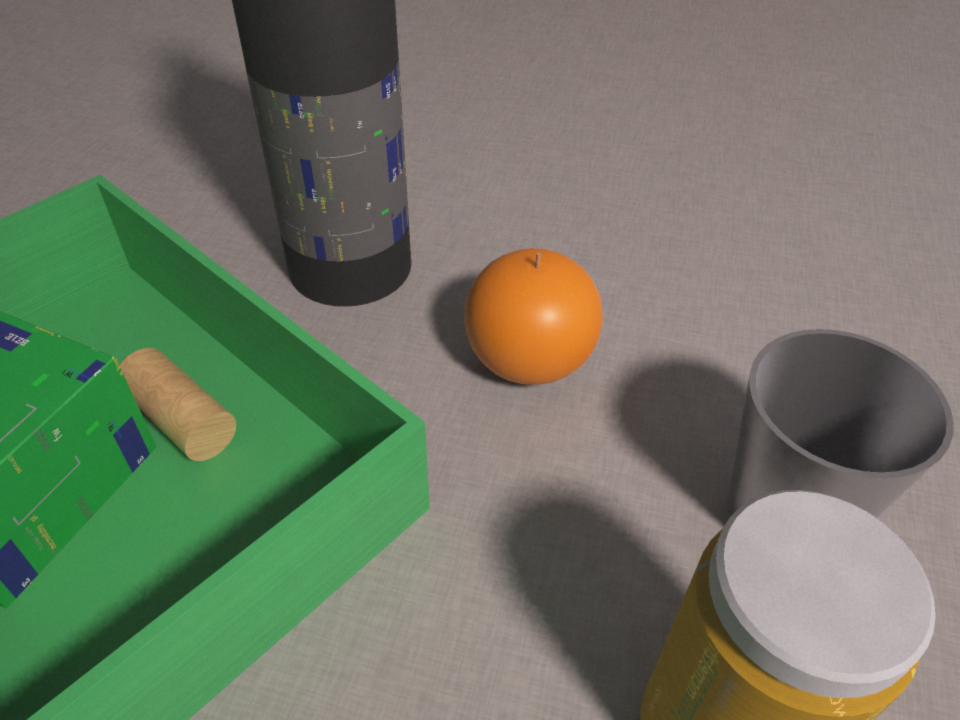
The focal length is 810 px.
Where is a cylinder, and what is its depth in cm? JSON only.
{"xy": [178, 404], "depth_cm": 44.3}
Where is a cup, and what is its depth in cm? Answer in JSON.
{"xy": [837, 421], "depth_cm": 42.2}
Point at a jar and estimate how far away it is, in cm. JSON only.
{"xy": [795, 618], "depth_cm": 24.6}
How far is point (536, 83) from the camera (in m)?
0.766
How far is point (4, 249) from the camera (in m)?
0.495
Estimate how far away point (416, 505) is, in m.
0.425
